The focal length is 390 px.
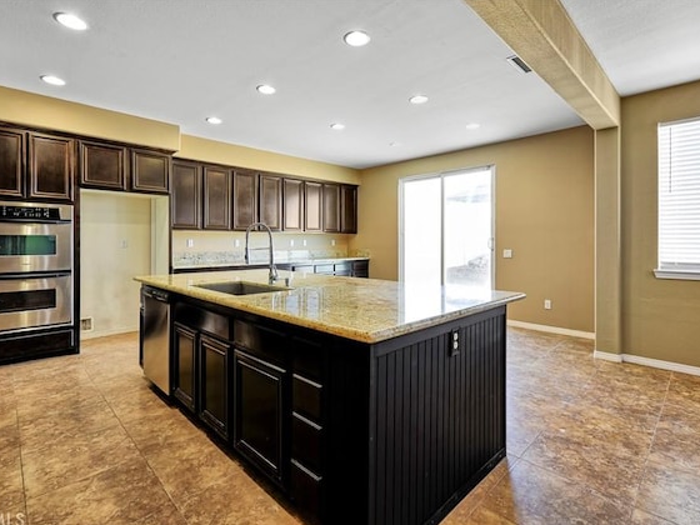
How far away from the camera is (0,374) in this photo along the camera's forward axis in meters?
3.46

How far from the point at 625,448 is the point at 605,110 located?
2.71m

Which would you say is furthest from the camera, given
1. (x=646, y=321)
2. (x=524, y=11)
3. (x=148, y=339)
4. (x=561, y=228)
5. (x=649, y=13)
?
(x=561, y=228)

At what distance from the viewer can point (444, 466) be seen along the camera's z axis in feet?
5.64

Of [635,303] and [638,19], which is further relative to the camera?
[635,303]

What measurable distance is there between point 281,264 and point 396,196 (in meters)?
2.42

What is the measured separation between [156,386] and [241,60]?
2.68m

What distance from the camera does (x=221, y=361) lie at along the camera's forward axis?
2.18m

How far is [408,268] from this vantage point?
6917mm

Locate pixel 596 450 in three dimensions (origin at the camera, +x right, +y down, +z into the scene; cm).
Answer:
(142, 108, 223)

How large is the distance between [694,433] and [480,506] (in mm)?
1674

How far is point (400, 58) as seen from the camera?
3.01m

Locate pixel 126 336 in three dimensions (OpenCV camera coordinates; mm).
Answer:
(-2842, 947, 4874)

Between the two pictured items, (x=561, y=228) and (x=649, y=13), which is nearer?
(x=649, y=13)

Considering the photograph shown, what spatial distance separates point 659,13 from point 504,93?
137cm

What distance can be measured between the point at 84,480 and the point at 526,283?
16.8 ft

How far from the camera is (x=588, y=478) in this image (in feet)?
6.47

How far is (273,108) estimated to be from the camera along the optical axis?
4184mm

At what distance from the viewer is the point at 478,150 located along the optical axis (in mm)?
5774

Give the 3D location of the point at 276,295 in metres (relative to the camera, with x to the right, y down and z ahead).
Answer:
(-0.42, 0.19, 2.23)

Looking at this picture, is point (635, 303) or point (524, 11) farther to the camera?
point (635, 303)

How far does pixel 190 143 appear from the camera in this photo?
5.26 metres

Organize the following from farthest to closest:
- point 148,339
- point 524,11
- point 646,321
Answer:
point 646,321
point 148,339
point 524,11
